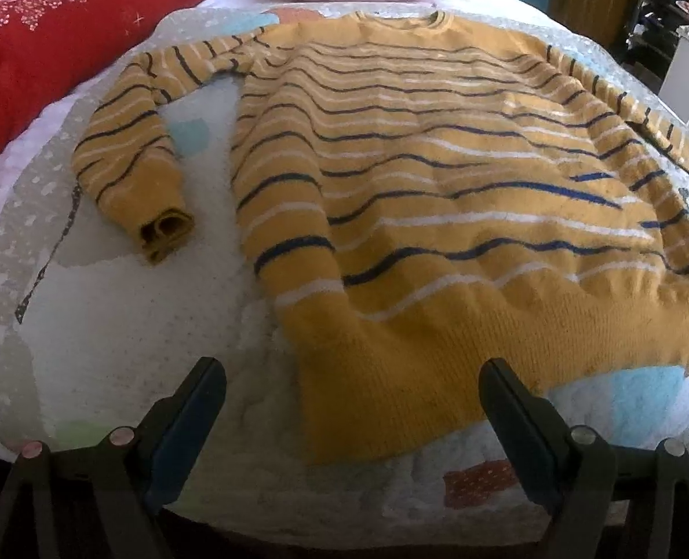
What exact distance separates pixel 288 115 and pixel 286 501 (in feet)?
0.666

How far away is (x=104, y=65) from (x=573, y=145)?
0.596 m

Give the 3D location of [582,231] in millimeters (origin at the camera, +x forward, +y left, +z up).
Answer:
(175, -141, 27)

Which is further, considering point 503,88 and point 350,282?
point 503,88

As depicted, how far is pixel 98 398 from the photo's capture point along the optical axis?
130mm

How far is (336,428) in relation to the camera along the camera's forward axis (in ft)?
0.366

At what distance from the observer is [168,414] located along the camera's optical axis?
77 mm

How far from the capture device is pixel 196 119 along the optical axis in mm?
259

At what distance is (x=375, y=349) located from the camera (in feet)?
0.387

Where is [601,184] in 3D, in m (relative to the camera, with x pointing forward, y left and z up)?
(0.201, -0.185, 0.066)

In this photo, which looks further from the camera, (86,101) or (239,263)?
(86,101)

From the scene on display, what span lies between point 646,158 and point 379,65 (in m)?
0.264

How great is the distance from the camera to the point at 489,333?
0.135 m

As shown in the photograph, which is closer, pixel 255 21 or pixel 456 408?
pixel 456 408

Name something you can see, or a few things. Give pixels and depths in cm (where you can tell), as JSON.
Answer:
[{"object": "yellow striped sweater", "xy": [450, 199], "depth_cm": 17.7}, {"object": "red quilt", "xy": [10, 66]}, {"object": "quilted bedspread", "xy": [85, 315], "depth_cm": 14.9}]

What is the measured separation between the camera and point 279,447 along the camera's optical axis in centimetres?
13.0

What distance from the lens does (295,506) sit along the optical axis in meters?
0.118

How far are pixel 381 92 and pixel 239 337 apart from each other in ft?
0.749
